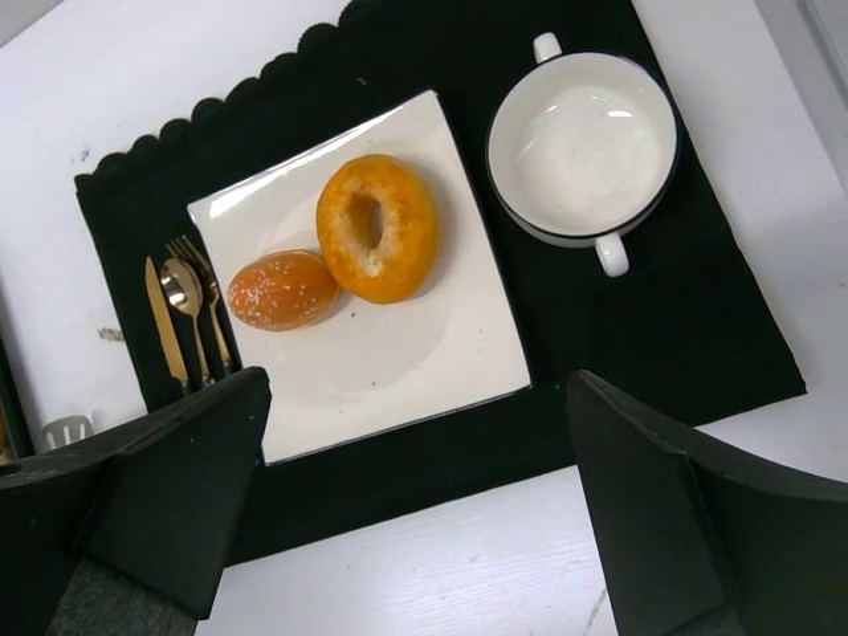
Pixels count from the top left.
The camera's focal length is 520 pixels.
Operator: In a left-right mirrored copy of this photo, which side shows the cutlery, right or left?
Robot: right
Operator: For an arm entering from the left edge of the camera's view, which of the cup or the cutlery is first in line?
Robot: the cutlery
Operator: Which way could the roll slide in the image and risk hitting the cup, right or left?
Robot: right
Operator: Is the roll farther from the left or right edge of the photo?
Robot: right
